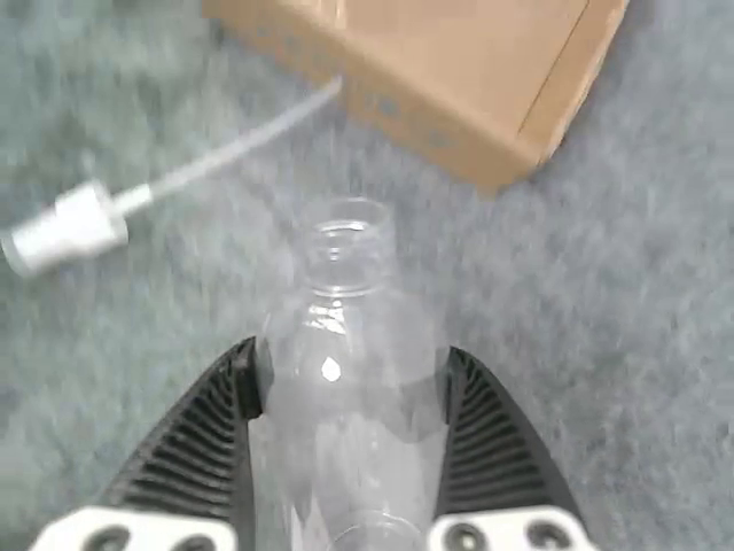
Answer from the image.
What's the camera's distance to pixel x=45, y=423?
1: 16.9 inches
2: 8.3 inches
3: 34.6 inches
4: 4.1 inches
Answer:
2
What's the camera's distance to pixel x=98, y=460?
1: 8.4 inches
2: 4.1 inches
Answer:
1
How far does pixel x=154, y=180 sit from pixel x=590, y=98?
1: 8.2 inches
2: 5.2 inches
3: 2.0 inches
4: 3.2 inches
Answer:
1
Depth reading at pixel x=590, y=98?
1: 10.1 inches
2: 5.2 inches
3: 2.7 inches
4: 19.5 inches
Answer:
1
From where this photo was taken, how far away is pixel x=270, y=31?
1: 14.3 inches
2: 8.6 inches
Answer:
2
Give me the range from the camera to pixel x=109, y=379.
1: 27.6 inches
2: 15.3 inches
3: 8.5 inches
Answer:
3
